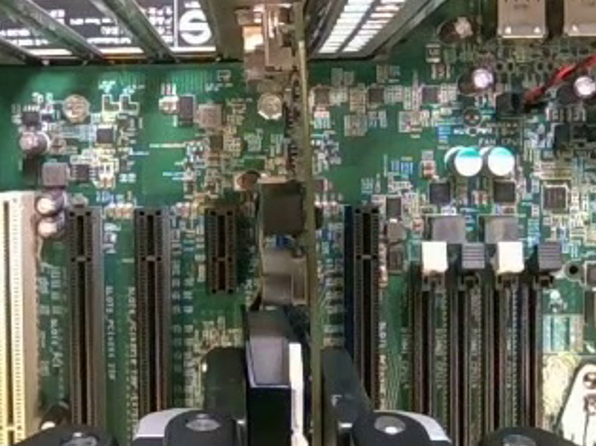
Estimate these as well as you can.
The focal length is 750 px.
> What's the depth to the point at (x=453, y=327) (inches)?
8.8 in
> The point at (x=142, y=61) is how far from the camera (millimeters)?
216 mm
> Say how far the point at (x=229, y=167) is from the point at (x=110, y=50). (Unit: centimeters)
4.9 cm
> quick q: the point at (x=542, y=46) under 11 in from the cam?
yes
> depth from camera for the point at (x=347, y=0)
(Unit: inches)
5.5 in
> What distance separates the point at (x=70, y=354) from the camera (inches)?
8.5 in
